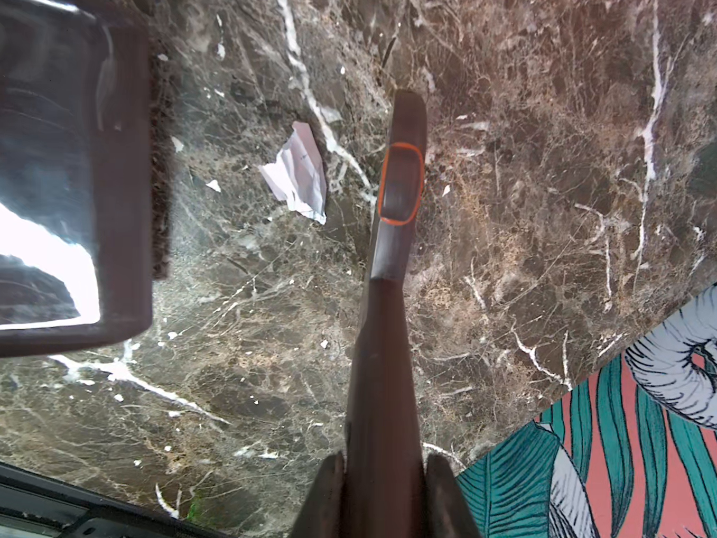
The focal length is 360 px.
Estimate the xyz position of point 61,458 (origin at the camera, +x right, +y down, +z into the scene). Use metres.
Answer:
(-0.233, 0.139, 0.294)

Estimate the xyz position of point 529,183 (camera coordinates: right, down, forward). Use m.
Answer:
(0.144, -0.067, 0.289)

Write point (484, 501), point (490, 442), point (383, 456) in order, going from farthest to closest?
point (484, 501) > point (490, 442) > point (383, 456)

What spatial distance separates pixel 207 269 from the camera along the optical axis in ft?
0.832

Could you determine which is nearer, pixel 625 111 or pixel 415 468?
pixel 415 468

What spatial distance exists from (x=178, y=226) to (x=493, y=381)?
0.351 metres

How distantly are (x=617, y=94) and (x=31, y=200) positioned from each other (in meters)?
0.396

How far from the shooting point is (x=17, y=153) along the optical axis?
18.6 centimetres

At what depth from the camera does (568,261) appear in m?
0.345

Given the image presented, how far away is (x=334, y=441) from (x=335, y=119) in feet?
0.973

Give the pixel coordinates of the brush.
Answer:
[400, 185]

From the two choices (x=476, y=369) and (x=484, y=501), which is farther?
(x=484, y=501)

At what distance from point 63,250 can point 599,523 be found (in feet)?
1.947

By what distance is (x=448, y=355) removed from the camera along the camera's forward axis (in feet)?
1.187

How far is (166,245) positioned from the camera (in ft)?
0.785

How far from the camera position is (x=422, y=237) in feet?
0.940

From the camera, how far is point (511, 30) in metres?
0.230

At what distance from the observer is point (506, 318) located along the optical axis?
0.360 metres
